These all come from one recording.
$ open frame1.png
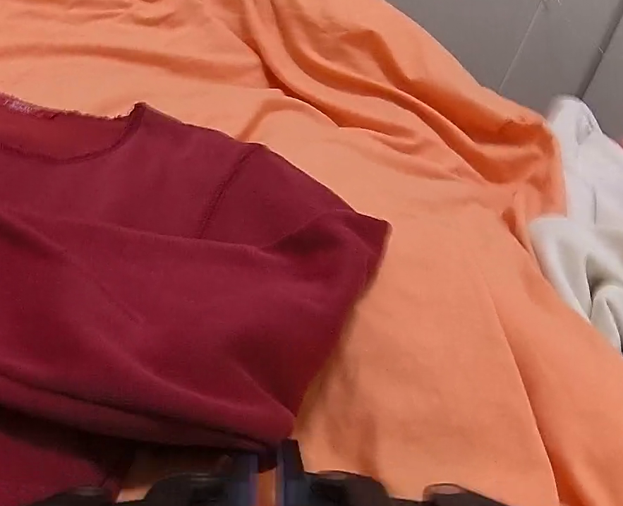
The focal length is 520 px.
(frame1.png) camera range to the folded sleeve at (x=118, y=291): 19.2cm.
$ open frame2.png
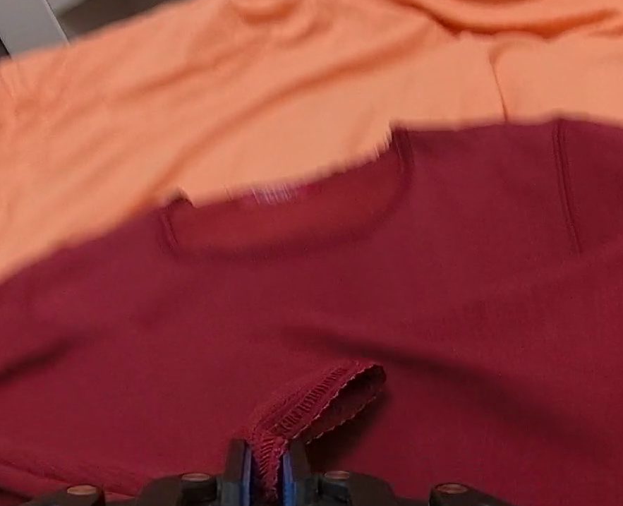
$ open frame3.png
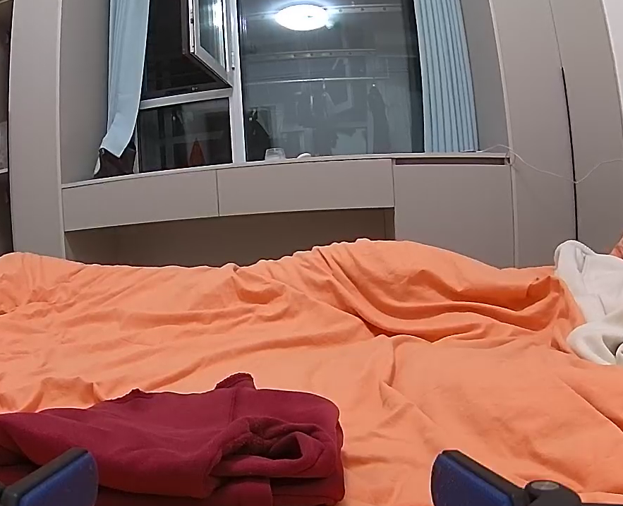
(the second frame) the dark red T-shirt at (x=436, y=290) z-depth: 22.0cm.
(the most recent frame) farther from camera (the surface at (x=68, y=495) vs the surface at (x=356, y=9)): The surface at (x=356, y=9).
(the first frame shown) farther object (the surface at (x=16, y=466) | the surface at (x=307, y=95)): The surface at (x=307, y=95).
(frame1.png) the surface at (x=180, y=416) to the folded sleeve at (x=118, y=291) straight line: 7.1cm.
